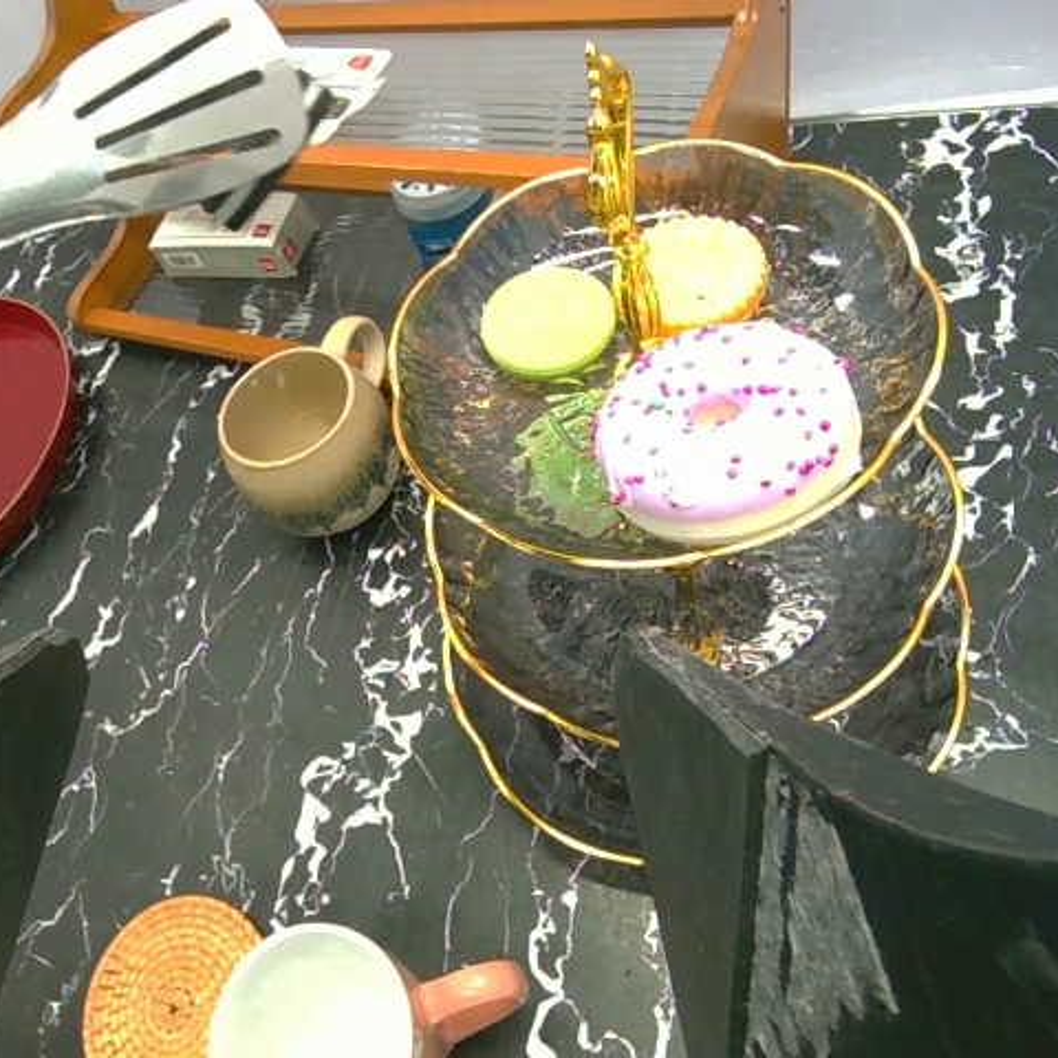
Question: The pink donut @ 730,424 — how wide is it in reality?
Answer: 6 cm.

Question: Can you estimate how far the tan mug @ 309,380 is from the pink donut @ 730,424?
Answer: 35 cm.

Question: Who is nearer to the camera, the tan mug @ 309,380 or the green round sweet @ 549,318?
Answer: The green round sweet.

